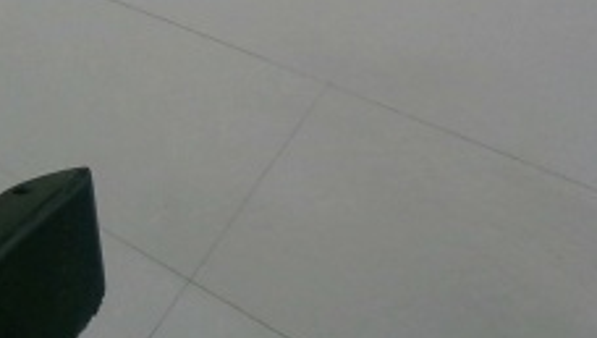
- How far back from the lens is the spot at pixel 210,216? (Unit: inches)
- 8.1 in
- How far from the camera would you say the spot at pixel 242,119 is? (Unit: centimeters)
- 22.5 cm
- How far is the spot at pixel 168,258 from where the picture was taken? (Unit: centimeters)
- 20.0 cm
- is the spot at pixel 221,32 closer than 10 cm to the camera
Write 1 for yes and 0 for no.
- 0
